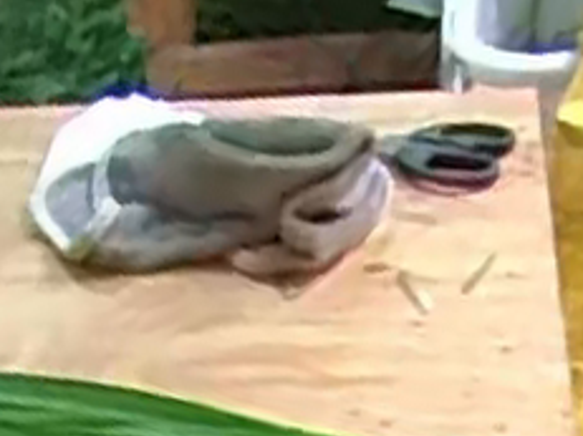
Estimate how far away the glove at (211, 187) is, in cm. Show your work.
Opposite edges: (39, 169), (389, 209)
Real size ≈ 16.3 cm
Size in the image = √((389 - 39)² + (209 - 169)²) = 352 px
Focal length ≈ 1690 px
Distance = focal length · real size / size in the image = 1690 · 16.3 / 352 = 78.3 cm
